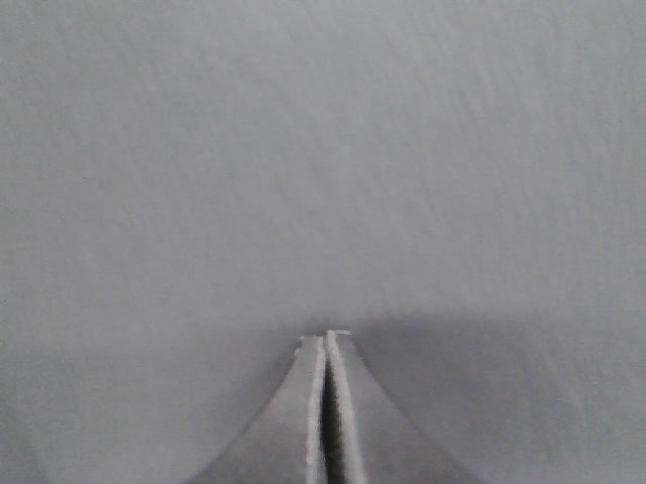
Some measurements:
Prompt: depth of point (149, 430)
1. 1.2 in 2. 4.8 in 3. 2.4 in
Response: 2.

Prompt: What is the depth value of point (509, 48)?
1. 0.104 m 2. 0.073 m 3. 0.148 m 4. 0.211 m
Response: 1.

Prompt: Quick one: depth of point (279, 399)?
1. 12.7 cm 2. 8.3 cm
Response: 2.

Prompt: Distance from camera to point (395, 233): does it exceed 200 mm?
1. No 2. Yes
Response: 1.

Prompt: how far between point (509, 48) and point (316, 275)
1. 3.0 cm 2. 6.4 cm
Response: 2.

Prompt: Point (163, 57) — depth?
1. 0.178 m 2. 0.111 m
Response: 2.

